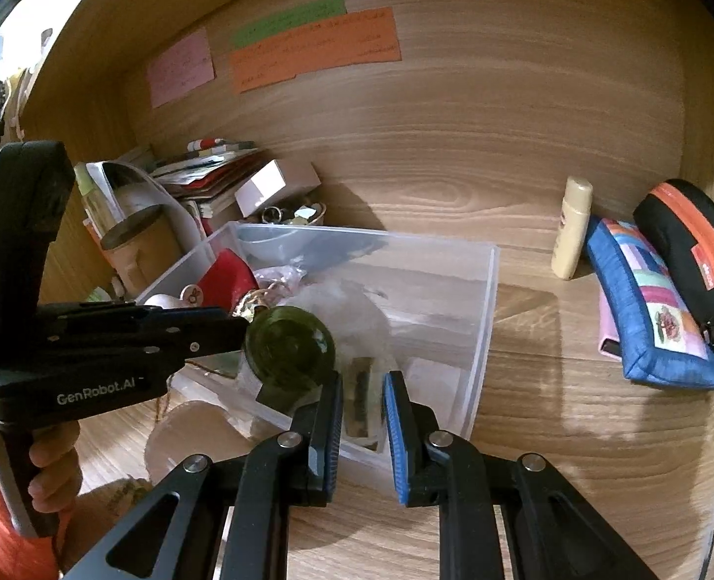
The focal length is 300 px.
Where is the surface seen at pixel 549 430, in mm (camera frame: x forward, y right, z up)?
(152, 123, -88)

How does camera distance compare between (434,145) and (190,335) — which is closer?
(190,335)

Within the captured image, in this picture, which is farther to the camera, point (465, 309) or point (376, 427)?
point (465, 309)

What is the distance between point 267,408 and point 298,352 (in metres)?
0.028

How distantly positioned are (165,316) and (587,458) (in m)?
0.262

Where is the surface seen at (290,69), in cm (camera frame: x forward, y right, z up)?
(27.0, -7.4, 24.8)

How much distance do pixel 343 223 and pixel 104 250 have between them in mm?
295

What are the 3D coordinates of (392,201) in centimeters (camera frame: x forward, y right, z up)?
(33.8, 4.0, 10.1)

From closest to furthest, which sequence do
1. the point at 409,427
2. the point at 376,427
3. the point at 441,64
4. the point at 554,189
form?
the point at 409,427
the point at 376,427
the point at 441,64
the point at 554,189

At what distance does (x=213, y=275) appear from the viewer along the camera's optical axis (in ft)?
0.791

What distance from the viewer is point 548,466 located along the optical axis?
0.057 meters

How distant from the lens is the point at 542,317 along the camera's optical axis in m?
0.228

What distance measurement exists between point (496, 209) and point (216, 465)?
1.072ft

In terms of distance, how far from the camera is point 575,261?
0.788ft

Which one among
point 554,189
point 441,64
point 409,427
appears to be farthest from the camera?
point 554,189

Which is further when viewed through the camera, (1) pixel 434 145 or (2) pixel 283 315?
(1) pixel 434 145

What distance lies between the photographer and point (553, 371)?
0.605 ft

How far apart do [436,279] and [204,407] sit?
0.181m

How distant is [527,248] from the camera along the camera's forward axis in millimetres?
305

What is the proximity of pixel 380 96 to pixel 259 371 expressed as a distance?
11.18 inches

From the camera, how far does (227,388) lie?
133mm

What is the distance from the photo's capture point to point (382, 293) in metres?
0.260

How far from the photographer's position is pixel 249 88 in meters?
0.296
